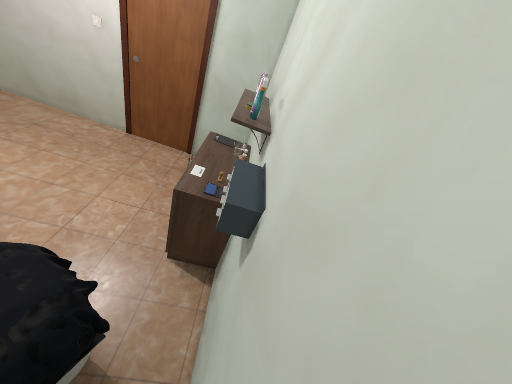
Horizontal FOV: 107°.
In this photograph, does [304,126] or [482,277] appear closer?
[482,277]

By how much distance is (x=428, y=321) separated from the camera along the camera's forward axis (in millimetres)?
150

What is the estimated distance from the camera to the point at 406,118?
22.9cm

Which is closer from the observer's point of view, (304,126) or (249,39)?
(304,126)

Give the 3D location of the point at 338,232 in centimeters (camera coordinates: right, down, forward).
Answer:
(12.3, 6.0, 28.3)

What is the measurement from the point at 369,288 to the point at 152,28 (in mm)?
2893

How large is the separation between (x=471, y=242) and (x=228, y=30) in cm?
264.2

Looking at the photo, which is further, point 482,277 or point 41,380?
point 41,380

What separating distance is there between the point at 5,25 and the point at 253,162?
323.6cm

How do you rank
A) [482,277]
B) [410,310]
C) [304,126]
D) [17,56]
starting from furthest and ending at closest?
[17,56], [304,126], [410,310], [482,277]

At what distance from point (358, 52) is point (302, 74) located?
0.47 m

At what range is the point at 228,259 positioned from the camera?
3.898 feet

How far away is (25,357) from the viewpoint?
56.0 cm

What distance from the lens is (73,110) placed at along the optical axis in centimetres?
262.4

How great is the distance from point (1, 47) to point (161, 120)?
6.049 feet

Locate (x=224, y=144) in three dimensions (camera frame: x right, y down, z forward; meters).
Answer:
(-0.303, -0.458, 1.827)

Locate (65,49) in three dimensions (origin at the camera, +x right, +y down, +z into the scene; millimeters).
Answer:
(-2212, -1654, 2201)

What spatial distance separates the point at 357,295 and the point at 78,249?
1.95 metres

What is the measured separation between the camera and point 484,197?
141mm

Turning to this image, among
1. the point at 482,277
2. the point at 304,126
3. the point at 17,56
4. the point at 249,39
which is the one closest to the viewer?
the point at 482,277

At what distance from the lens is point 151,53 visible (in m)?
2.18

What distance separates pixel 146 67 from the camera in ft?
7.42

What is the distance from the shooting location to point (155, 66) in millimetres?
2252
